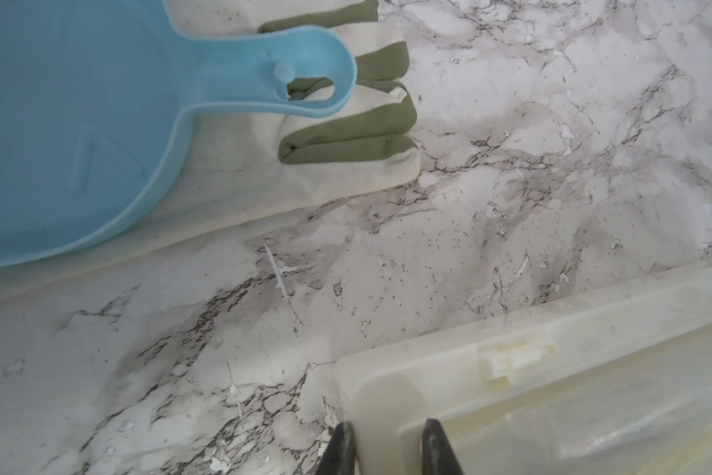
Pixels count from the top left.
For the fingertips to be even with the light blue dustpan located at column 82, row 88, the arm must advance 96 millimeters.
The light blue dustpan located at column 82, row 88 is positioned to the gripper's left.
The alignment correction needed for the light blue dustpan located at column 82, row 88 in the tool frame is 139 millimeters to the left and 94 millimeters up.
